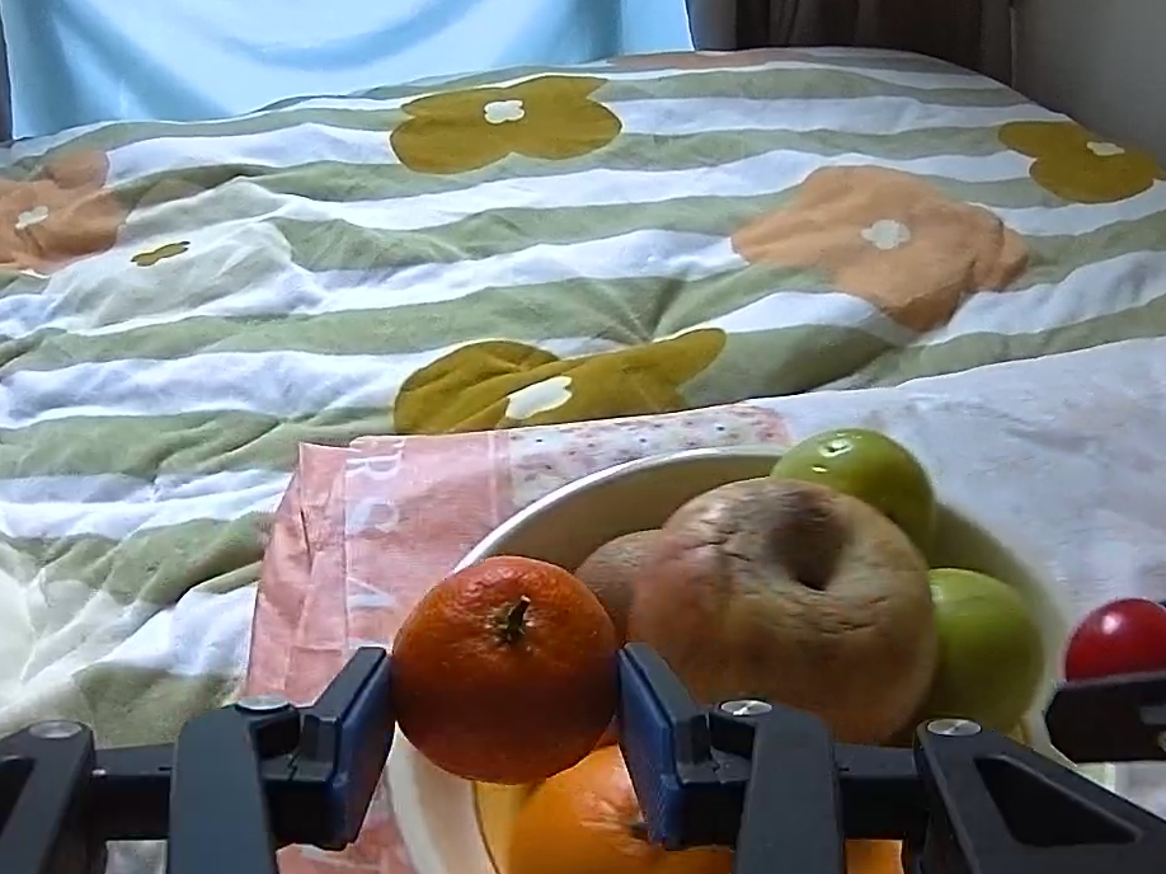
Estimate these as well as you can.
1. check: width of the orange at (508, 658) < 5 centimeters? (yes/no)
yes
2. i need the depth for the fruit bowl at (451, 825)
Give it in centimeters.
22.4
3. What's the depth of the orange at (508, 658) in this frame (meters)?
0.135
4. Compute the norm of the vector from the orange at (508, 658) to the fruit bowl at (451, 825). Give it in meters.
0.110
